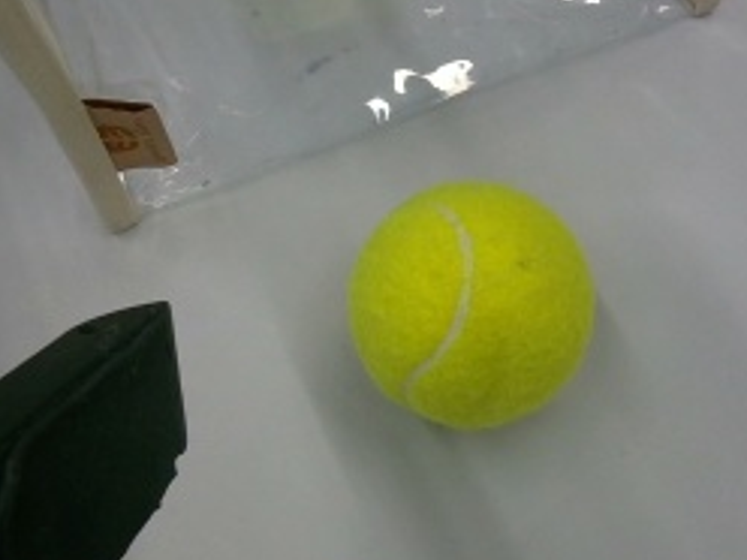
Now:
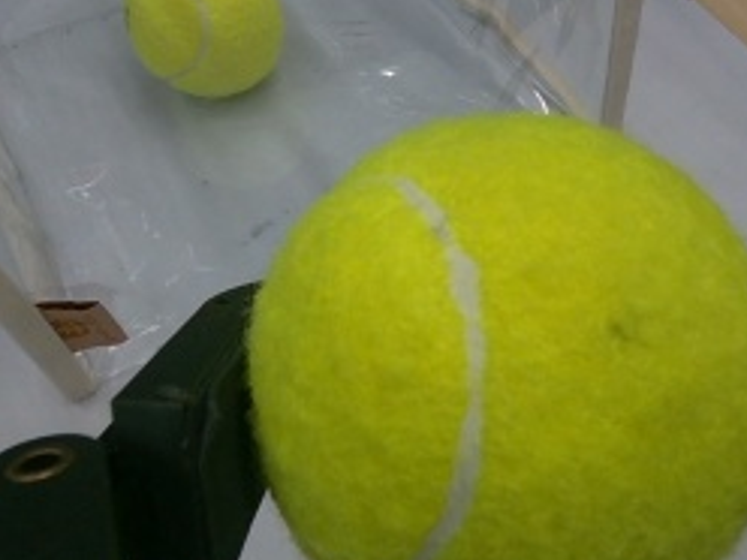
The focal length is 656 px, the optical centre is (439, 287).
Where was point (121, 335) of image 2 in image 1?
[172, 157]
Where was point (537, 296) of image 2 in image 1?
moved
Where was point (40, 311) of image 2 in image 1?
[88, 110]
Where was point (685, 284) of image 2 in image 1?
moved
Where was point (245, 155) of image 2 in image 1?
out of view
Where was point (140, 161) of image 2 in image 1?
out of view
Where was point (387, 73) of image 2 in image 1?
out of view
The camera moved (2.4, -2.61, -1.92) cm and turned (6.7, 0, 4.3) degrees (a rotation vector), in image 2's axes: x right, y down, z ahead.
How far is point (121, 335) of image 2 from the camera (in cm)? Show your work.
Match in image 1: (172, 157)
Lens distortion: small
With the camera's turn undone = (172, 157) rotated by (-6.7, 0, -4.3) degrees = (170, 255)
Disparity in y = 255 − 335 = -80 px
Pixels from centre = 255 − 287 = -32 px
Depth = (focal length × move down − pixels from centre × move ahead) / disparity = (656 × (-2.61) − (-32) × (-1.92)) / (-80) = (-1712.16 − 61.44) / (-80) = -1773.6 / (-80) = 22.2 cm
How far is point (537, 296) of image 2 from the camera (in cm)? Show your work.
Match in image 1: it moved, so can't triangulate
Depth ≈ 6.3 cm
